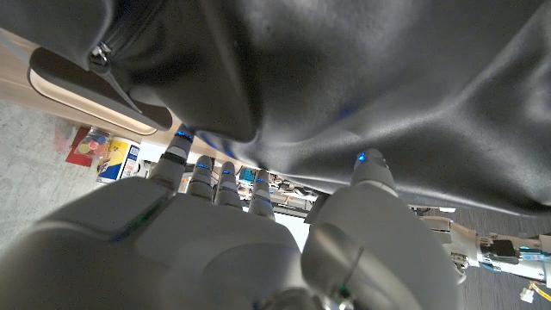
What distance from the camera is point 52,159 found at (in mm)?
736

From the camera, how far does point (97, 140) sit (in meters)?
0.760

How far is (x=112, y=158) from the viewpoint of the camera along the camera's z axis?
77.7 cm

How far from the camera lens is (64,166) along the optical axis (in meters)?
0.801
